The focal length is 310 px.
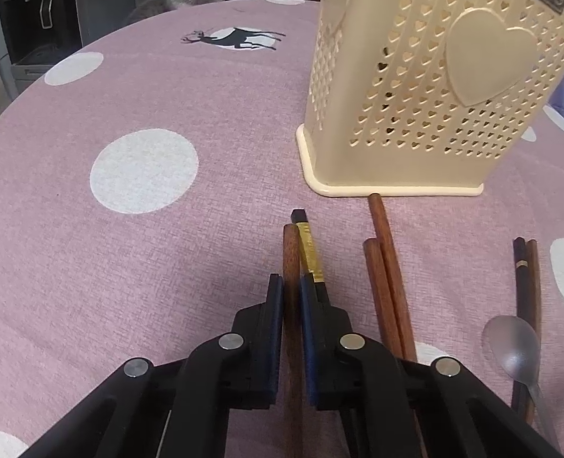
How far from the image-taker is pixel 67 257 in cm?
12.9

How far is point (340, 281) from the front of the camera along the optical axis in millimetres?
141

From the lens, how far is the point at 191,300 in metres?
0.13

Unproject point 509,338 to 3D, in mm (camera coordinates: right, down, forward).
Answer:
(123, 63, 127)

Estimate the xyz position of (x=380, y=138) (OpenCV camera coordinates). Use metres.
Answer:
(0.048, -0.043, 0.139)

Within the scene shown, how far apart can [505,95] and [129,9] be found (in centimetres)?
92.2

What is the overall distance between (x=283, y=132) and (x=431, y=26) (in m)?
0.12

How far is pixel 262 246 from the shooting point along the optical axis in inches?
5.78

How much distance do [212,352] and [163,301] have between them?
6.0cm

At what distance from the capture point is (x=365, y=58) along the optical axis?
0.327ft

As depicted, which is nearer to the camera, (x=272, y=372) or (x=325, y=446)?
(x=272, y=372)

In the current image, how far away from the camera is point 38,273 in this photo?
121mm

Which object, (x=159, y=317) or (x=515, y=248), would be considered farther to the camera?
(x=515, y=248)

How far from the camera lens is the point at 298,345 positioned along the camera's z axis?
4.66 inches

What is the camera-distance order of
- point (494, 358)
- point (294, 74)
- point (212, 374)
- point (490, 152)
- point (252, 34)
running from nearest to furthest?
1. point (212, 374)
2. point (494, 358)
3. point (490, 152)
4. point (294, 74)
5. point (252, 34)

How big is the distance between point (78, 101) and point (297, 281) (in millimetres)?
226

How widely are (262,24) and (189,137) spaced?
224 mm

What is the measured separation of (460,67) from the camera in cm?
9.9

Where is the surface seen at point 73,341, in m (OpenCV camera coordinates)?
(-0.093, 0.052, 0.108)

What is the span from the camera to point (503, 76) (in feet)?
0.33

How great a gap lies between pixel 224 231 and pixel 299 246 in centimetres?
3.7

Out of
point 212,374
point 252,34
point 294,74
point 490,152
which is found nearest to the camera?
point 212,374

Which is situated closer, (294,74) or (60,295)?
(60,295)
